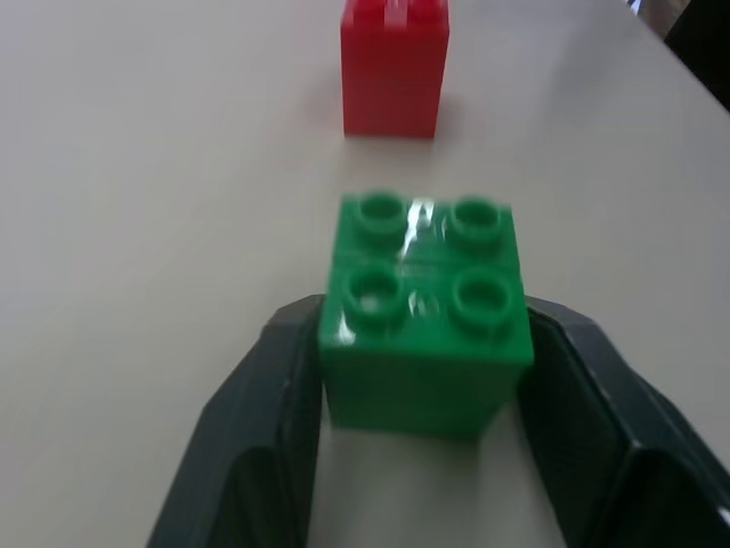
Work out how far the point at (x=404, y=172) is from the camera's viewpoint. Roughly is fine. Tell me briefly.
Estimated at 0.15m.
What's the depth to the green cube near (x=424, y=331)? Roughly is fine. Tell me briefly.
The green cube near (x=424, y=331) sits about 0.07m away.
Compare the depth of the point at (x=485, y=244) and the point at (x=386, y=22). Which is farther? Tell me briefly.
Looks like the point at (x=386, y=22).
